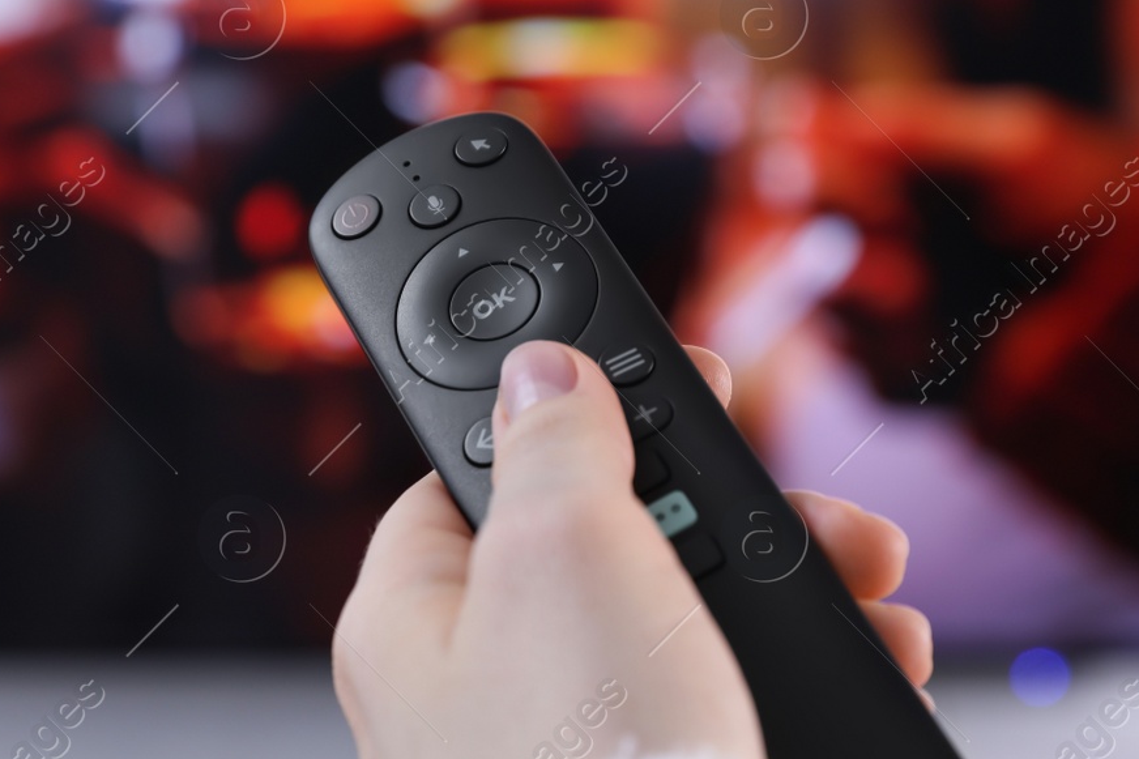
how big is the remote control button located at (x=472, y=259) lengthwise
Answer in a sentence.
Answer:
Judging from the image, the remote control button located at (x=472, y=259) is about 3.3 cm long.
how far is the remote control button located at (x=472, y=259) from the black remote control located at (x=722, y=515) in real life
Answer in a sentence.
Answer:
The black remote control located at (x=722, y=515) and the remote control button located at (x=472, y=259) sit about 5.7 cm from each other.
